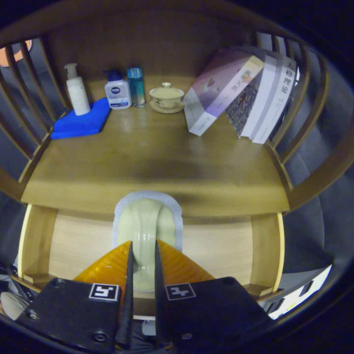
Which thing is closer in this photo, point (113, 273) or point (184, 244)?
point (113, 273)

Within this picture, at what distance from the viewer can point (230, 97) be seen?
9.07 inches

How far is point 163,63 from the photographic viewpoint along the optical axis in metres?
0.279

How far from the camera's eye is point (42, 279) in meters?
0.161

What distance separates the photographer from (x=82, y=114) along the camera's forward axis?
331 mm

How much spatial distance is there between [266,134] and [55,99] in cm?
54.0

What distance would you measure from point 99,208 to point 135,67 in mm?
339

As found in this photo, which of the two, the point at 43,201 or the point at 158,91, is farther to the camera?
the point at 158,91

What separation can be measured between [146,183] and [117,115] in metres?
0.243

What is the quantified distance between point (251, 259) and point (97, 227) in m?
0.373

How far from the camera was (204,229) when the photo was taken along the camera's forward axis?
0.333 m

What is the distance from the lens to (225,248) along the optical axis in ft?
1.024

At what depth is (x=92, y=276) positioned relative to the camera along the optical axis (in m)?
0.067

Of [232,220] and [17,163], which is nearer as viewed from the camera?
[17,163]

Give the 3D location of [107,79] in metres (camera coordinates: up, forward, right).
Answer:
(0.294, 0.303, -0.162)

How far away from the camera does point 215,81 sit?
0.240 meters

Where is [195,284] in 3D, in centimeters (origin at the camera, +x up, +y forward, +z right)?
(-6.4, 6.4, 1.4)
